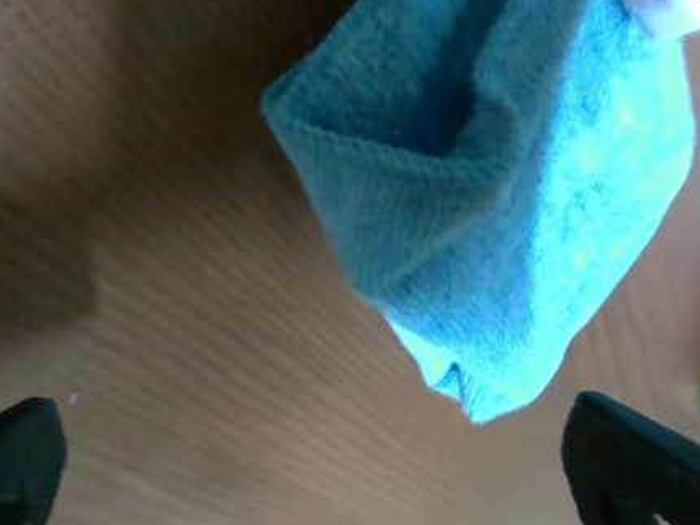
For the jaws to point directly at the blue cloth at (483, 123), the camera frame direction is up.
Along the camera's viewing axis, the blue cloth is 10.4 cm out.
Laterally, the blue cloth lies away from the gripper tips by 3.6 cm right.
